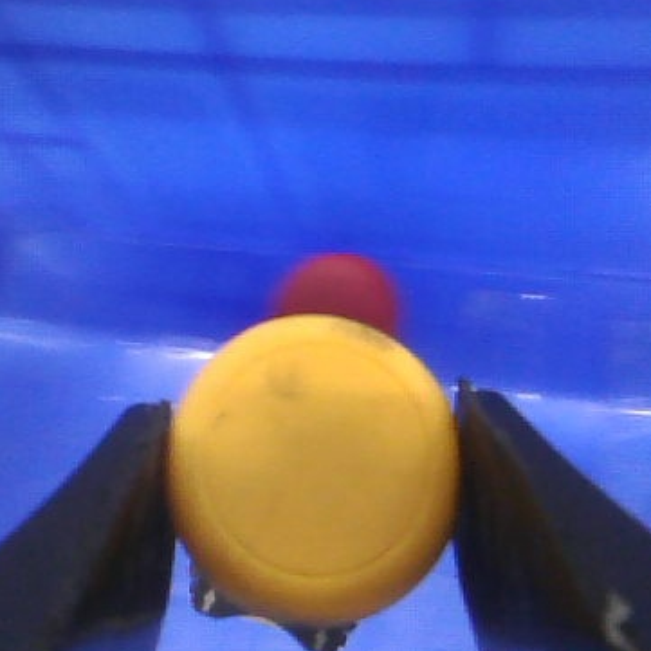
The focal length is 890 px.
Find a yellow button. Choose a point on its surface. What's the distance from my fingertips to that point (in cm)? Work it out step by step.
Where the fingertips would meet: pixel (320, 466), depth ~ 11.7 cm
Yellow button: pixel (314, 466), depth ~ 11.1 cm
Forward = object depth - fingertip depth = 11.1 - 11.7 = -0.6 cm
Right of the fingertips ~ -0.1 cm
Down from the fingertips ~ -0.2 cm
Straight-line distance = sqrt(forward**2 + right**2 + down**2) = sqrt((-0.6)**2 + (-0.1)**2 + (-0.2)**2) = 0.6 cm
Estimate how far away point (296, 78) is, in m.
0.243
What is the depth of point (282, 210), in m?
0.316
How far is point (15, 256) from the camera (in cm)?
37.4
